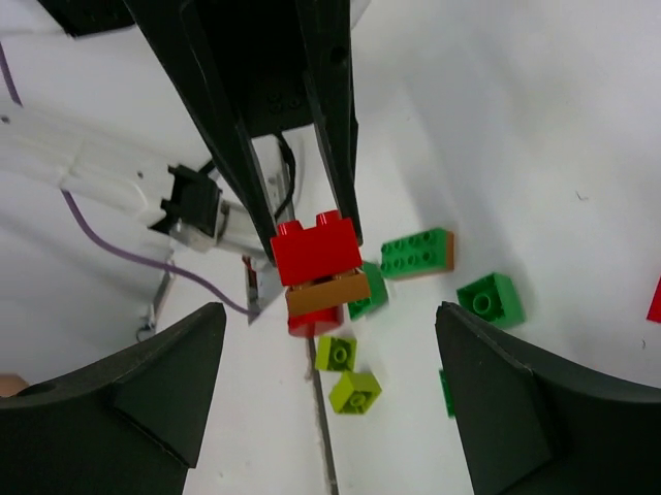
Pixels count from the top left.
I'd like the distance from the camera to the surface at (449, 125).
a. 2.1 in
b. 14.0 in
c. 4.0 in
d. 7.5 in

b. 14.0 in

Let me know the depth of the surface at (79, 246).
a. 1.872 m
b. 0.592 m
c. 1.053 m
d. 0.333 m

c. 1.053 m

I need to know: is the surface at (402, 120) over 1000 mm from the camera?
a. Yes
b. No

b. No

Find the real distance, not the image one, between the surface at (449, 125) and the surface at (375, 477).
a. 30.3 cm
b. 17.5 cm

a. 30.3 cm

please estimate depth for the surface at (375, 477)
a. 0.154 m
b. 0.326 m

b. 0.326 m

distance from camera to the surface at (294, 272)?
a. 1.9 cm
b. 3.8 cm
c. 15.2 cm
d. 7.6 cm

c. 15.2 cm

